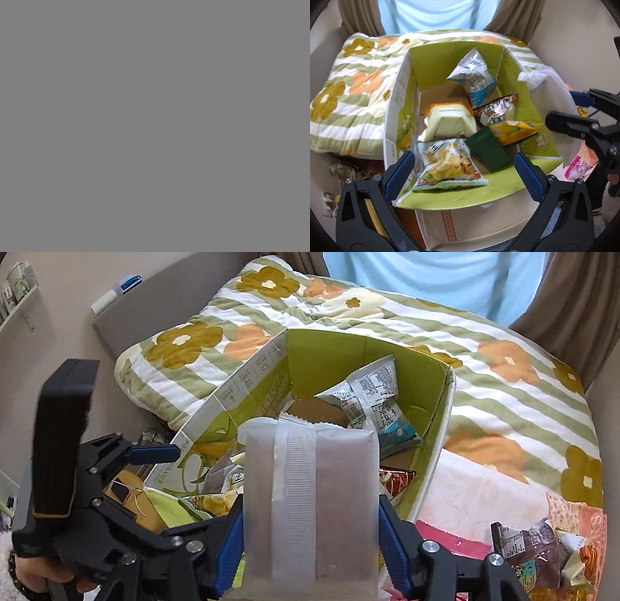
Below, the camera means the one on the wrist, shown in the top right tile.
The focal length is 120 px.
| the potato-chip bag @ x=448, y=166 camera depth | 16 centimetres |
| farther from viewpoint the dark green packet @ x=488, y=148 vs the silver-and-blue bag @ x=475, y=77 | The silver-and-blue bag |
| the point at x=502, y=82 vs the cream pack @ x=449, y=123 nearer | The cream pack @ x=449, y=123 |
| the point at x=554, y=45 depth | 74 centimetres |
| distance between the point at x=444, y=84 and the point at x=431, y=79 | 4 centimetres |
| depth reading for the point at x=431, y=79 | 30 centimetres |
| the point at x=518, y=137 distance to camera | 20 centimetres |
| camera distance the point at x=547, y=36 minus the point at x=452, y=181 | 63 centimetres |
